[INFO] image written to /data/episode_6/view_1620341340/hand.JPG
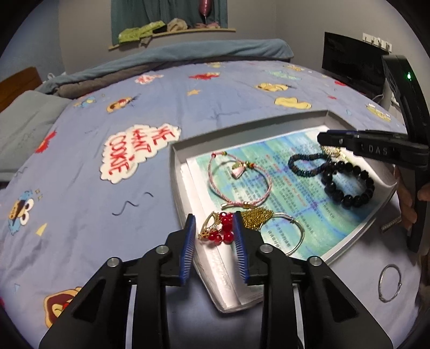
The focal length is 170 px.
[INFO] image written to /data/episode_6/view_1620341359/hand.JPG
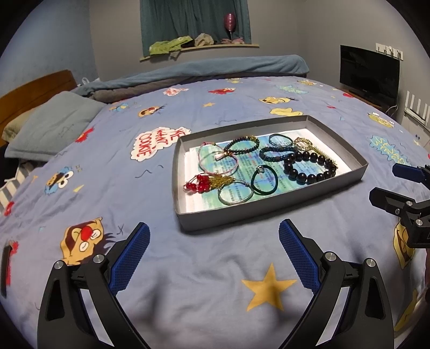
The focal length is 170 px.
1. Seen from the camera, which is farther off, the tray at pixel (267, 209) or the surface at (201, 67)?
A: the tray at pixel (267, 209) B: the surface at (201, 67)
B
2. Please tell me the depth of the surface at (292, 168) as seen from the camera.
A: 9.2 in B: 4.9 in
A
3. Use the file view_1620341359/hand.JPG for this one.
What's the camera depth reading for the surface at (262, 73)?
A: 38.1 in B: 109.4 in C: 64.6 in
A
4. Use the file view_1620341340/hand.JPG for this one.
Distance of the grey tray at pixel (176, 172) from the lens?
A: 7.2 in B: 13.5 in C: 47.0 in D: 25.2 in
A
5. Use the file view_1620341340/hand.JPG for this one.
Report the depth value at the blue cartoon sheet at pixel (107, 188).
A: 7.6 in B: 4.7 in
A
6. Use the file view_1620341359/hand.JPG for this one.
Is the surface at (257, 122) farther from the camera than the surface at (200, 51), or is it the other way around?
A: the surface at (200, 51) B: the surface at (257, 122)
A
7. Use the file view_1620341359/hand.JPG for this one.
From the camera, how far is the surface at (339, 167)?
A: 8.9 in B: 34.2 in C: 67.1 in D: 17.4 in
A
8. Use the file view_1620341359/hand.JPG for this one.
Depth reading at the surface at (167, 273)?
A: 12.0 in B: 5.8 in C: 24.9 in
B
